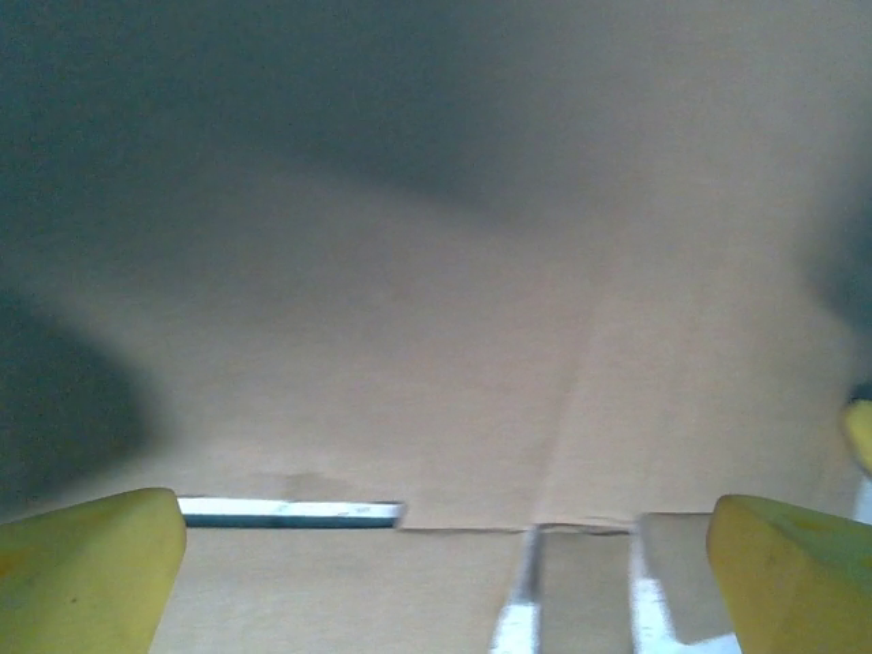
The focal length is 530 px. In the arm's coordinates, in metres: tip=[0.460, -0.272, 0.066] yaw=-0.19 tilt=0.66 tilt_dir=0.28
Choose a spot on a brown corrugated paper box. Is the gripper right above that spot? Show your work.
Brown corrugated paper box: at (592, 337)
Going straight down, the gripper lands at: (339, 437)
Error right in the image: about 0.086 m
Error up in the image: about 0.015 m
Image right, in the arm's axes = (cos(yaw), sin(yaw)) = (cos(-0.19), sin(-0.19)) = (0.982, -0.189)
Image up, in the arm's axes = (-sin(yaw), cos(yaw)) = (0.189, 0.982)
Move = error right * image right + error up * image up = 0.086 * (0.982, -0.189) + 0.015 * (0.189, 0.982) = (0.087, -0.002) m
Target = tip + move = (0.460, -0.272) + (0.087, -0.002) = (0.547, -0.274) m
Length of the move = sqrt(0.087^2 + (-0.002)^2) = 0.087 m
Lined up (within 0.02 m)? 0.087 >= 0.02, so no
